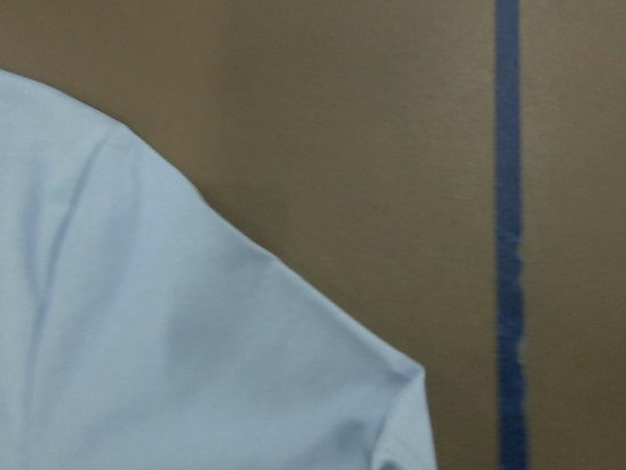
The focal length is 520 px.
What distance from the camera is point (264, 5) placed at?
0.24m

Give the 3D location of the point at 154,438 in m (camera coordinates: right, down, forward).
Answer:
(-0.061, 0.079, 0.205)

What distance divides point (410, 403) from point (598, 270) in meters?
0.09

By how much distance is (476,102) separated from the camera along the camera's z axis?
0.715 ft

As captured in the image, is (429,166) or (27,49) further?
(27,49)

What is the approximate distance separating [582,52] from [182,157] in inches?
6.99

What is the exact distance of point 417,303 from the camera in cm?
20.2

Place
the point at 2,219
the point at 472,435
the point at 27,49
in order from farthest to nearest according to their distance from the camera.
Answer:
the point at 27,49
the point at 2,219
the point at 472,435

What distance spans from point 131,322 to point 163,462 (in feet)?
0.18

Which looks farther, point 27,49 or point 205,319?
point 27,49

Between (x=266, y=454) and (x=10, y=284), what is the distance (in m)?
0.13

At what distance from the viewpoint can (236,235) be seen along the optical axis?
220mm

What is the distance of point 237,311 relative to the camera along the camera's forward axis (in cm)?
21.2

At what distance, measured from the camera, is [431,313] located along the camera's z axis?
200 millimetres

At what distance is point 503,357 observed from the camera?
19.2 centimetres

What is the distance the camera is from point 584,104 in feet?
0.69

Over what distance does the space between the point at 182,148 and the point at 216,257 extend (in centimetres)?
5.3

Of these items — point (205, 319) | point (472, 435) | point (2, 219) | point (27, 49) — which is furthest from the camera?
point (27, 49)

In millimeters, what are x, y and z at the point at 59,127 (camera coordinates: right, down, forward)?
(-117, -50, 245)

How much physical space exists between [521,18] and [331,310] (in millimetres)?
151

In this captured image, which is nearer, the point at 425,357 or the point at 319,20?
the point at 425,357

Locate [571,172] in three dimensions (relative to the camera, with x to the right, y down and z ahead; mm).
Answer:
(103, -25, 204)

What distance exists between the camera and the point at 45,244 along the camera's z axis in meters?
0.23
